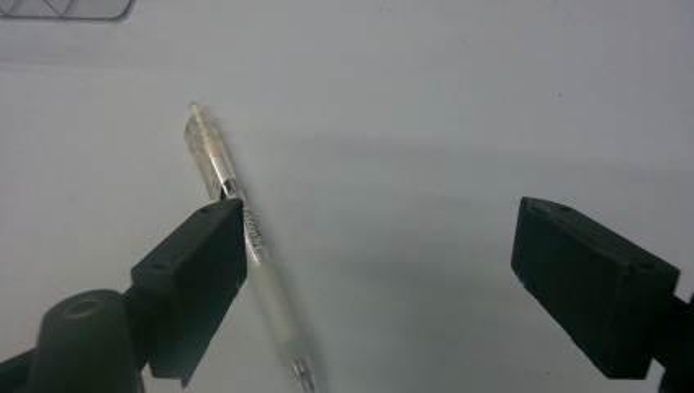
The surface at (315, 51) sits 0.205 m from the camera.
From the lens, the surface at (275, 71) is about 0.202 m away.
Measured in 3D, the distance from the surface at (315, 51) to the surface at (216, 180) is 0.093 m.
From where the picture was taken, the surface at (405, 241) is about 0.155 m away.
